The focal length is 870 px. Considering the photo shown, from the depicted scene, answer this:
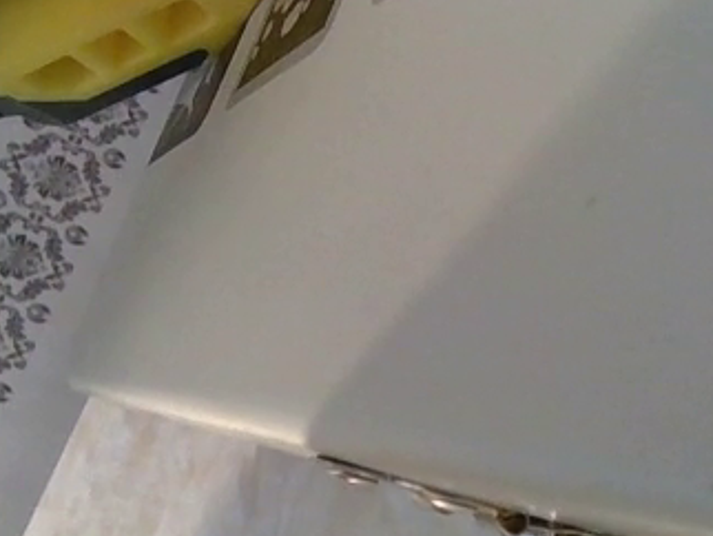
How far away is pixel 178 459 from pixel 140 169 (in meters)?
0.33

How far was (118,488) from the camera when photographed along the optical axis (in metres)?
0.42

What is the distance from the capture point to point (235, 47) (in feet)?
0.50

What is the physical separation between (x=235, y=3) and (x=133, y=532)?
0.28 meters

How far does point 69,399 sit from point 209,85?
522 mm

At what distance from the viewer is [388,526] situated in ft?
0.68

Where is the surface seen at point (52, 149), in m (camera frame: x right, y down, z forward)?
(-0.206, -0.080, 0.621)

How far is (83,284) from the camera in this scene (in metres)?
0.64

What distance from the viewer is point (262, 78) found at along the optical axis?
12.9 centimetres

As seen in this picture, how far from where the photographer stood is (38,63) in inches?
5.99

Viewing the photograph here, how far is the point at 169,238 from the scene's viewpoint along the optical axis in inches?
5.48

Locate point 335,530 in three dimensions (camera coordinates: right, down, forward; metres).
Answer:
(-0.005, 0.069, 0.228)

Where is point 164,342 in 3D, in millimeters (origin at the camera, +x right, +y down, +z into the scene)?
(-25, 10, 120)

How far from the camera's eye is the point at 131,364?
0.13 meters

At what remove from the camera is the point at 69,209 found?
627mm
